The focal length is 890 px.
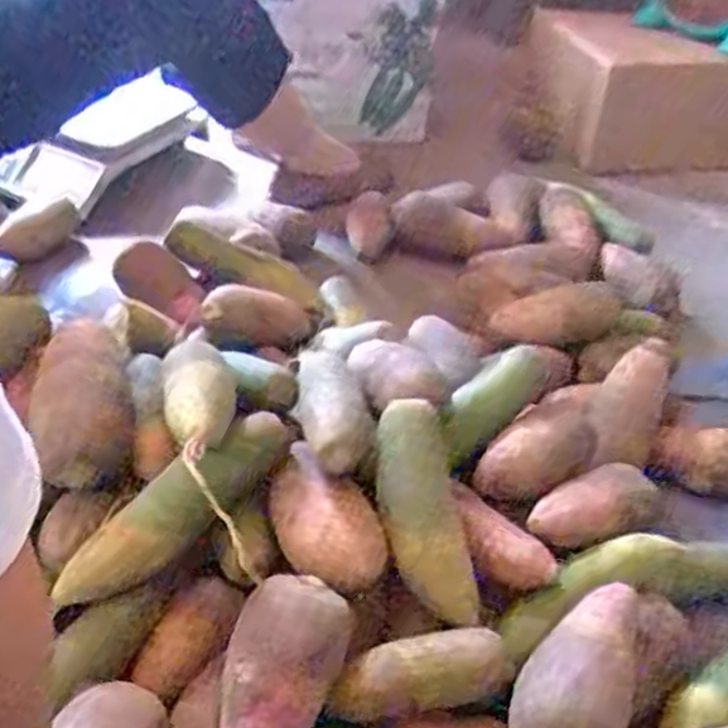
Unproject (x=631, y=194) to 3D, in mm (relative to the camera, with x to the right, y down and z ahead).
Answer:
(414, -257, 1449)

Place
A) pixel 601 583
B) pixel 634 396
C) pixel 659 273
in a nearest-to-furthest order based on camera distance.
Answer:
pixel 601 583 < pixel 634 396 < pixel 659 273

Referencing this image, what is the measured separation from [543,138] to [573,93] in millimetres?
101

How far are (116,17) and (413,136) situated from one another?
77.8 cm

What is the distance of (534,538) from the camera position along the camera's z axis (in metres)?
0.72

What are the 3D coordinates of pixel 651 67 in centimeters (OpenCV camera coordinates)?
(46.4, -47.3, 153.6)

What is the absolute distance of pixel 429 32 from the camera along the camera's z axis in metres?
1.47

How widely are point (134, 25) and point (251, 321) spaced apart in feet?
1.21

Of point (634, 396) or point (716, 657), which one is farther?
point (634, 396)

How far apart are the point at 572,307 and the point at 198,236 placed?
17.88 inches

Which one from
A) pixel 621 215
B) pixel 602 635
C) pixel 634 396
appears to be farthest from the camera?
pixel 621 215

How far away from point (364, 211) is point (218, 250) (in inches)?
10.50

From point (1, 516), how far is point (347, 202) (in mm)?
1105

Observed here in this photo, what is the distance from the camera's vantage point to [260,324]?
94.7 centimetres

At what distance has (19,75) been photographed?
1104 mm

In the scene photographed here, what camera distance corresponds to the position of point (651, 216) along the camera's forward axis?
1391mm

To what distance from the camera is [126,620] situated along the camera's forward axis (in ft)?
2.18

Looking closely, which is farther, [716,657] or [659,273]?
[659,273]

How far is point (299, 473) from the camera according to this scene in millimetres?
702

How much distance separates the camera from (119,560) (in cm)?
65.5

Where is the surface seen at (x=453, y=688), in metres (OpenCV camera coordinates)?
(0.064, 0.233, 0.620)

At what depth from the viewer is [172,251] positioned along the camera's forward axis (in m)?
1.09
